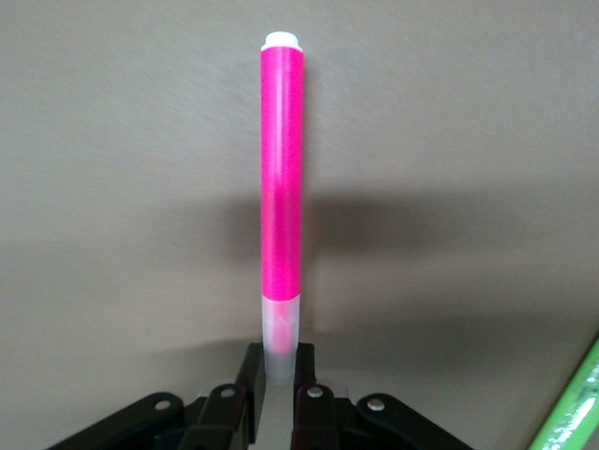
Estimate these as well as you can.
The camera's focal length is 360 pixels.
Range to the pink marker near column 281, row 188? In cm, please. Leave out the unit. Answer: 12.7
Could you estimate how far the point at column 132, row 148 is from the camera? In cm, please. Leave out the unit. Answer: 14.8
dist the pink marker near column 281, row 188 to the point at column 579, row 225? In cm, please. Leave out the unit. Answer: 12.9
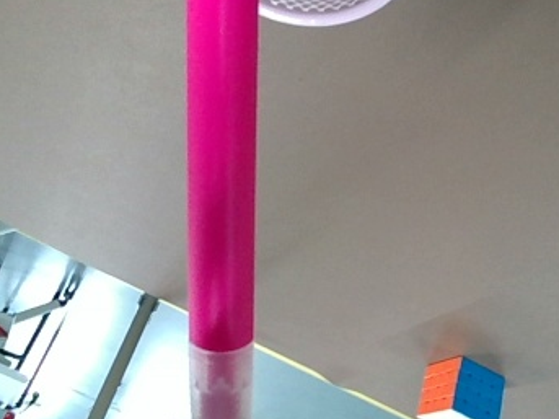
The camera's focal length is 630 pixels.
Range to the point at column 2, row 168? In cm, please. Leave out the unit. Answer: 60.7
Could you estimate how far the pink marker near column 224, row 121 is from the camera? In cm, please. Leave out the unit. Answer: 11.9
dist the colour cube near column 462, row 393 to the point at column 211, row 77? In cm, please. Leave out the unit. Answer: 59.3
